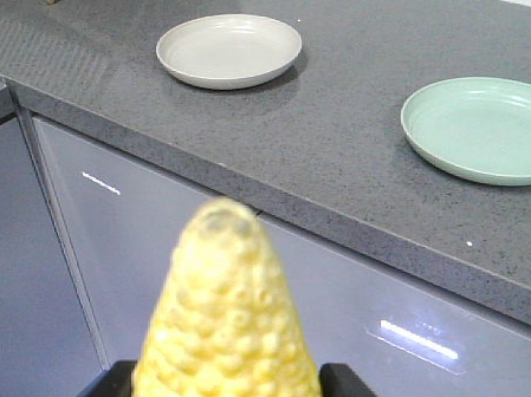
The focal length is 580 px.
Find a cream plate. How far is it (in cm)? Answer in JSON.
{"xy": [225, 52], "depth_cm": 83.5}
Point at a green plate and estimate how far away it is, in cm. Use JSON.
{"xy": [490, 130], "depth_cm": 66.2}
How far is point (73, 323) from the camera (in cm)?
117.4
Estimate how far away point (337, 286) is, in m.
0.653
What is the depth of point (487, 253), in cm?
53.2
